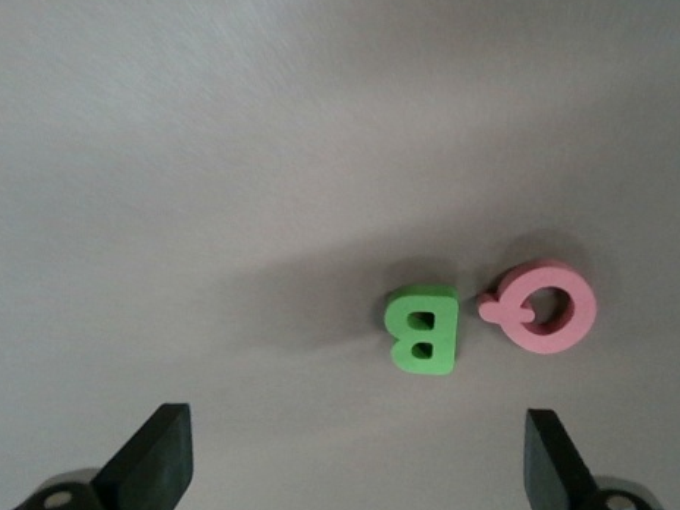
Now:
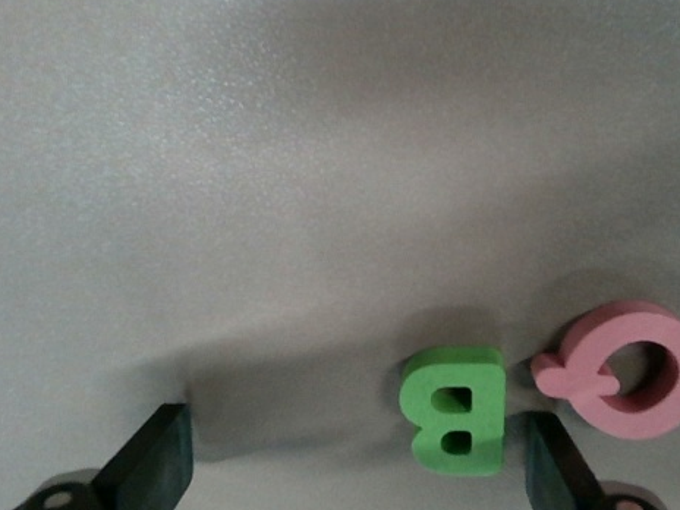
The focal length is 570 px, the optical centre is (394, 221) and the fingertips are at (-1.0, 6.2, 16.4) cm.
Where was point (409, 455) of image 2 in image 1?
[388, 357]
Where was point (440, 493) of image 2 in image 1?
[408, 384]
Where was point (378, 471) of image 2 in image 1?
[366, 368]
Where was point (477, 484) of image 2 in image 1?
[434, 379]
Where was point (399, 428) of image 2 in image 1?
[382, 339]
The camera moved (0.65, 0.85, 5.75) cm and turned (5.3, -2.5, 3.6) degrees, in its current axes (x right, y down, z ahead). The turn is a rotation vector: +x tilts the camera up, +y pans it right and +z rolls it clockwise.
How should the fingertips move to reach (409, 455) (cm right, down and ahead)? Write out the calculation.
Match in image 1: (388, 357)
Lens distortion: small
Corrected for the turn = (388, 357) rotated by (-5.3, 2.5, -3.6) degrees = (424, 414)
Shift in y = 414 - 455 = -41 px
Pixels from centre = 414 - 221 = 193 px
Depth = (focal length * move down - pixels from centre * move ahead) / shift = (570 * 0.85 - 193 * 5.75) / (-41) = (484.5 - 1109.75) / (-41) = -625.25 / (-41) = 15.2 cm
Right of the camera = (x - centre x) * depth / focal length = (409 - 394) * 15.2 / 570 = 0.4 cm
Down from the camera = (y - centre y) * depth / focal length = (455 - 221) * 15.2 / 570 = 6.2 cm
From the fingertips = (right, down, depth) - fingertips = (0.4, 6.2, 15.2) - (-1.0, 6.2, 16.4) = (1.4, 0.0, -1.2) cm
Between the fingers? yes
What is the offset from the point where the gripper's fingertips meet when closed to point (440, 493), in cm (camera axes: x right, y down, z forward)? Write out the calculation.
Match in image 1: (408, 384)
Lens distortion: small
Corrected for the turn = (408, 384) rotated by (-5.3, 2.5, -3.6) degrees = (446, 441)
Shift in y = 441 - 493 = -52 px
Pixels from centre = 441 - 221 = 220 px
Depth = (focal length * move down - pixels from centre * move ahead) / shift = (570 * 0.85 - 220 * 5.75) / (-52) = (484.5 - 1265) / (-52) = -780.5 / (-52) = 15.0 cm
Right of the camera = (x - centre x) * depth / focal length = (440 - 394) * 15.0 / 570 = 1.2 cm
Down from the camera = (y - centre y) * depth / focal length = (493 - 221) * 15.0 / 570 = 7.2 cm
From the fingertips = (right, down, depth) - fingertips = (1.2, 7.2, 15.0) - (-1.0, 6.2, 16.4) = (2.2, 1.0, -1.4) cm
Between the fingers? maybe
